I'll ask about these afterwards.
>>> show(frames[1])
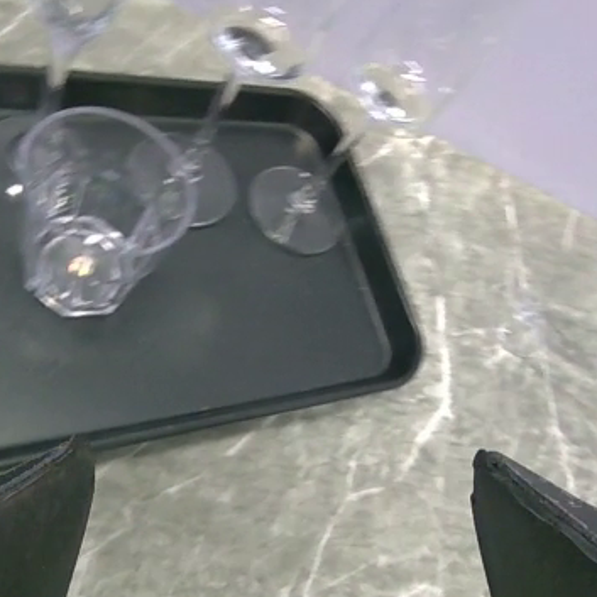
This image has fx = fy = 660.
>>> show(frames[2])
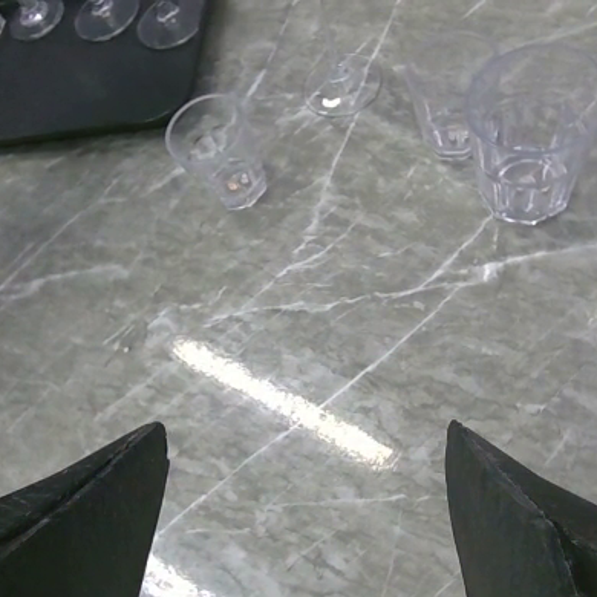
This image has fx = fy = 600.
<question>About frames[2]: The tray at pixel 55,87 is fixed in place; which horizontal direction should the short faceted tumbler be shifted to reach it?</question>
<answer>left</answer>
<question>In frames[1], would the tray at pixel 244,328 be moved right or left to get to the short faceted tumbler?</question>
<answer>left</answer>
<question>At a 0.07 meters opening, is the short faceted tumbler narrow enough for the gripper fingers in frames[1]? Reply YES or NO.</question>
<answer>NO</answer>
